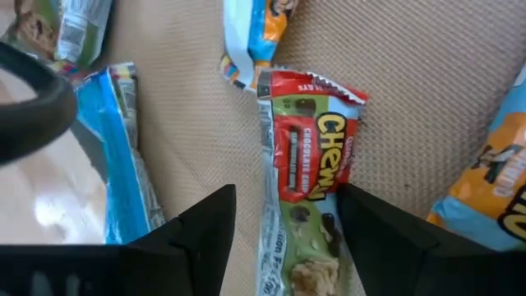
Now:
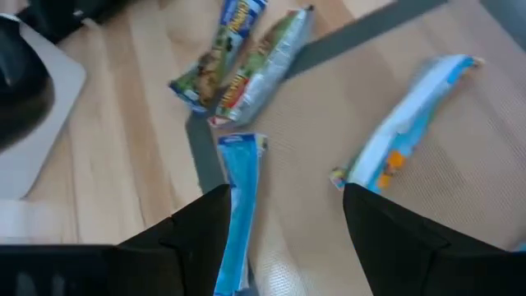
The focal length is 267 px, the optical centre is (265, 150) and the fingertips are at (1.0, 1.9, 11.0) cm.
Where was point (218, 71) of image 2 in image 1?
[40, 8]
